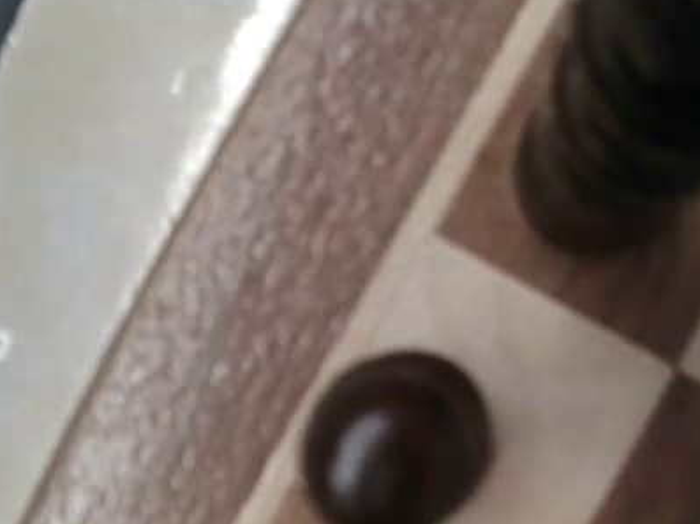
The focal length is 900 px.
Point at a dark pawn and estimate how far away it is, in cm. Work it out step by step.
Position in the image: (401, 436)
Endpoints: (333, 384), (455, 506)
Size in pixels = √((455 − 333)² + (506 − 384)²) = 173 px
Physical size ≈ 1.1 cm
Distance = focal length × physical size / size in pixels = 900 × 1.1 / 173 = 5.7 cm
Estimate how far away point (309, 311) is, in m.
0.095
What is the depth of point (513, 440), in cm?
9.4
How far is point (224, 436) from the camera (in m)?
0.096
